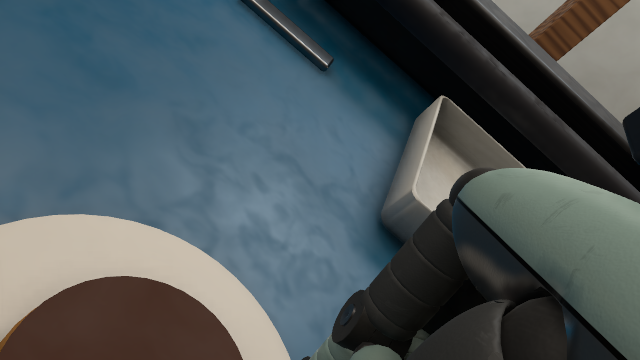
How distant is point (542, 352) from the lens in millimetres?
69

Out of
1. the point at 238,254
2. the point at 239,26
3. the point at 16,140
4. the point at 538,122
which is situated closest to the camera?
the point at 16,140

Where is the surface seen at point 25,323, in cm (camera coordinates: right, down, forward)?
(-11.5, 5.6, 21.2)

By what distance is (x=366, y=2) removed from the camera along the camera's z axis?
0.631 meters

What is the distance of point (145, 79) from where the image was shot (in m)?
0.392

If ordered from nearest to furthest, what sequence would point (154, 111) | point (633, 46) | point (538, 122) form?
point (154, 111) → point (538, 122) → point (633, 46)

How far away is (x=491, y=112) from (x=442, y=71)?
0.078 meters

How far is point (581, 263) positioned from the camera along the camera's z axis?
7.3cm

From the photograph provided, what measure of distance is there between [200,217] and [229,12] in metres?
0.244

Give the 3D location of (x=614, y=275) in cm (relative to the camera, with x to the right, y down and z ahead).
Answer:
(3.6, 1.2, 6.7)

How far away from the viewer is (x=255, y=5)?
53.2 cm

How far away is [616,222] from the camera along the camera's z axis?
7.7 centimetres

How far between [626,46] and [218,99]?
408.2cm

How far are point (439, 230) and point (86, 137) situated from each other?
0.884 feet

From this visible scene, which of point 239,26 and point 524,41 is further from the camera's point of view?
point 524,41

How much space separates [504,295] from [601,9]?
112.56 inches

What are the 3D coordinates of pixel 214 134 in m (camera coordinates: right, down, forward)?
(-0.078, -0.034, 0.402)

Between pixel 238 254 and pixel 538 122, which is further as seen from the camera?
pixel 538 122

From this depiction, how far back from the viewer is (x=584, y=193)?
90 mm

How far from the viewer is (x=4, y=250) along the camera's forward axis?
247mm

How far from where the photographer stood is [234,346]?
0.855 feet

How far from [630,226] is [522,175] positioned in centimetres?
3.3

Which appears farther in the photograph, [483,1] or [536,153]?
[536,153]
